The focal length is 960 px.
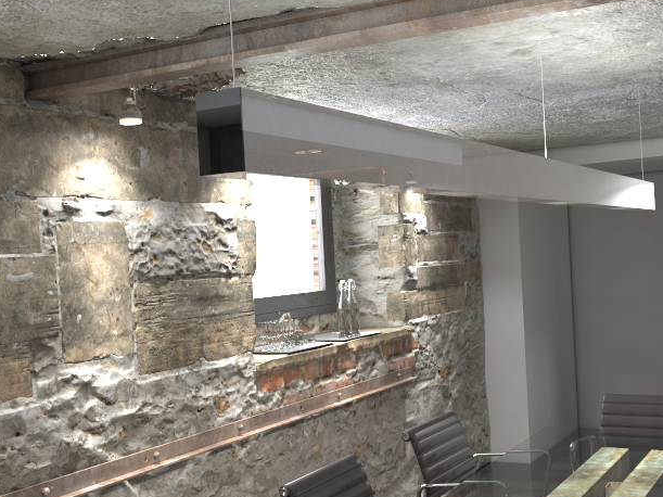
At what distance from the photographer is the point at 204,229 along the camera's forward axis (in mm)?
3812

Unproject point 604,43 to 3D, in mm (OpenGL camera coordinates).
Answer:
(886, 664, -3205)

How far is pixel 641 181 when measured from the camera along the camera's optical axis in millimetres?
3841

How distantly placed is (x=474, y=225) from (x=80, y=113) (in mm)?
3937

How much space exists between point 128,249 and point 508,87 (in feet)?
5.48

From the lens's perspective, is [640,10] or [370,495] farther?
[370,495]

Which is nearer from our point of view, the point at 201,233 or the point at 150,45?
the point at 150,45

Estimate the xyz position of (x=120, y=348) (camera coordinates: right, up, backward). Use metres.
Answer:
(-0.74, -0.35, -3.34)

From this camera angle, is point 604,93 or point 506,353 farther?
point 506,353

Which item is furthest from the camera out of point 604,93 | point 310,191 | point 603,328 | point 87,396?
point 603,328

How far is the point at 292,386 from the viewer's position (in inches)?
172

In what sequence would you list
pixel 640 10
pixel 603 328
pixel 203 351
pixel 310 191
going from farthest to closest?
pixel 603 328, pixel 310 191, pixel 203 351, pixel 640 10

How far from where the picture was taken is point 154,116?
358 centimetres

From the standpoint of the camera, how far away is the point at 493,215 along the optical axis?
6.76 meters

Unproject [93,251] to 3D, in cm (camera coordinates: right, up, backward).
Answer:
(-81, -1, -324)

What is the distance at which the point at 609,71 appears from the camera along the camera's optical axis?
372 cm

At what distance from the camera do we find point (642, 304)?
763 centimetres

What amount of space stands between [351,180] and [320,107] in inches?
5.6

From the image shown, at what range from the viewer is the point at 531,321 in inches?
269

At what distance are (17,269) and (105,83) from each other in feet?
2.08

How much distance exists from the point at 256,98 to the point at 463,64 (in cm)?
221

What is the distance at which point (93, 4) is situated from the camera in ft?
7.64

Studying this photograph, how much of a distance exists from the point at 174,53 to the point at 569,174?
120 cm
